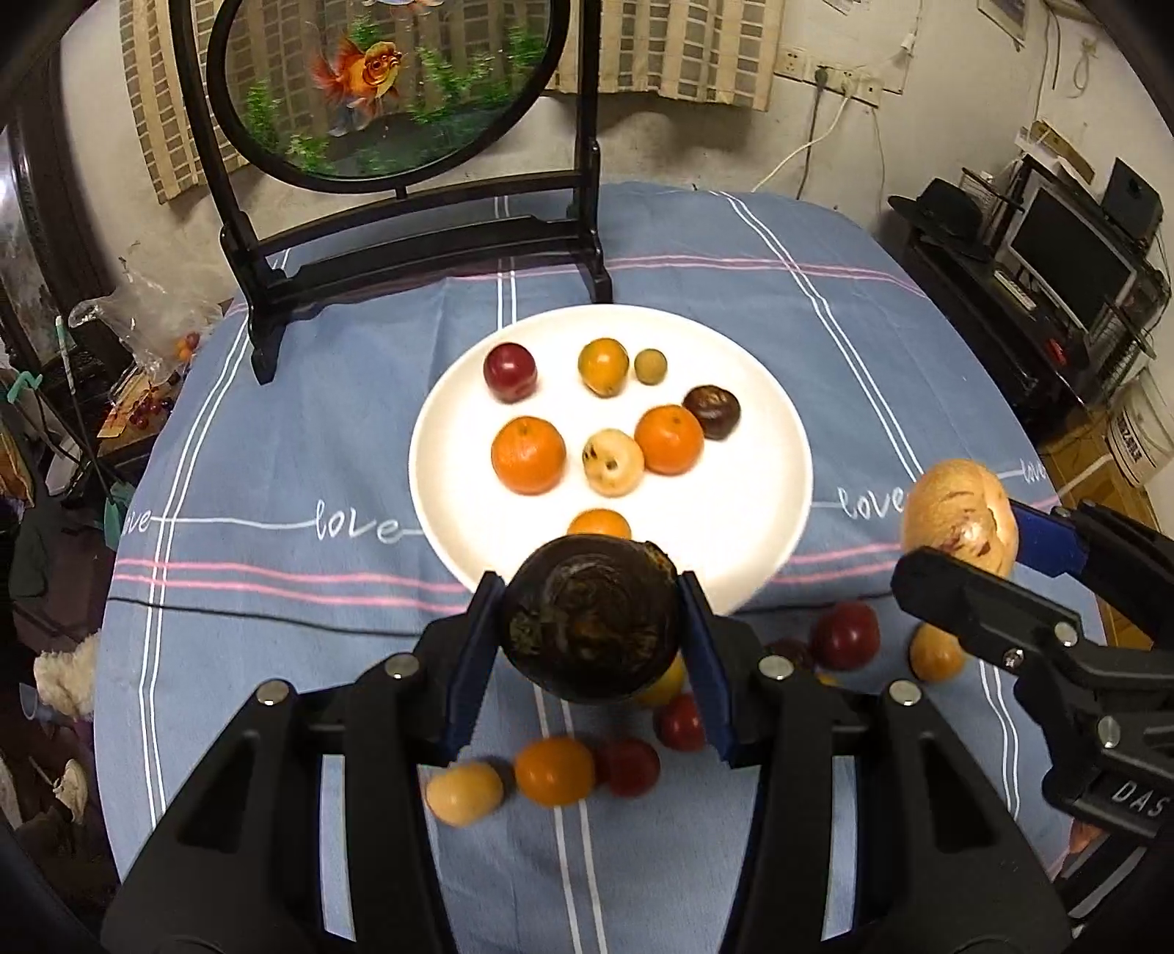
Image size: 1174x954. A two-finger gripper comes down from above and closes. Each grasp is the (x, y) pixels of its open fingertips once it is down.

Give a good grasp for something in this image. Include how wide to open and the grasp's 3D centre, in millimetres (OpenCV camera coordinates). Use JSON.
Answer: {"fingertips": [[583, 715], [592, 816]], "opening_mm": 56, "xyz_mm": [1, 150, 189]}

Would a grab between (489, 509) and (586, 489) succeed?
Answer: No

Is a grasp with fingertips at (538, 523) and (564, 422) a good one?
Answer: Yes

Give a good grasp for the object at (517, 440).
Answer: [[482, 467], [574, 448]]

